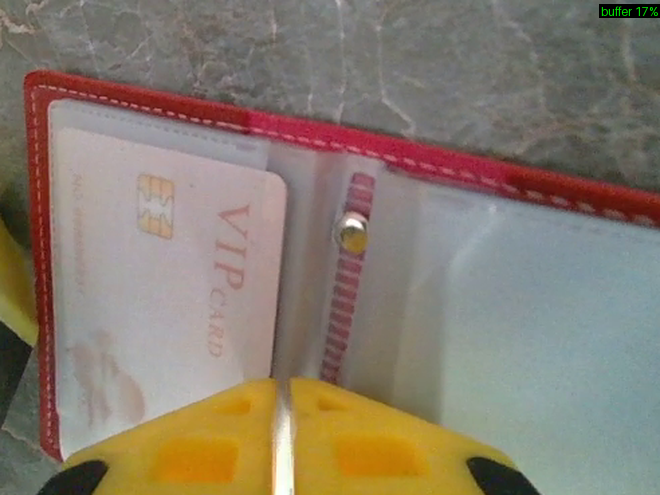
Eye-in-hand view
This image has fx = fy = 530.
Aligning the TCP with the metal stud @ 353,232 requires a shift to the right.
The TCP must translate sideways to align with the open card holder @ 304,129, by 0.003 m right.
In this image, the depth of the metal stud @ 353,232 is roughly 0.085 m.
